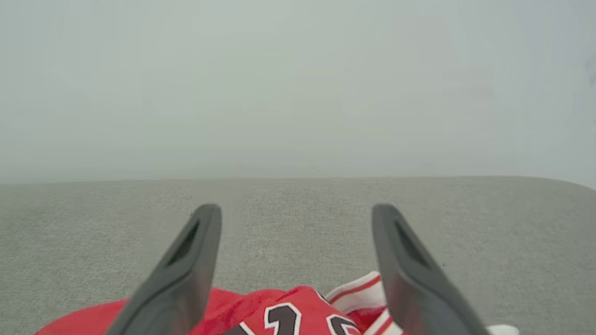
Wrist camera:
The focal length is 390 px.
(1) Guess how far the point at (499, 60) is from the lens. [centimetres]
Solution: Approximately 58.6 centimetres.
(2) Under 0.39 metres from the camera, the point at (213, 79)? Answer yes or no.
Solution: No.
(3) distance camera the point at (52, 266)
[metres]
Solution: The point at (52, 266) sits about 0.350 metres away.
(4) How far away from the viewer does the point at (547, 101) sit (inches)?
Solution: Depth: 23.9 inches.
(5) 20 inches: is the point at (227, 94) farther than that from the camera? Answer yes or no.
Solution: Yes.
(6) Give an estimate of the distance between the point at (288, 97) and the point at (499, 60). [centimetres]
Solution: About 32.5 centimetres apart.
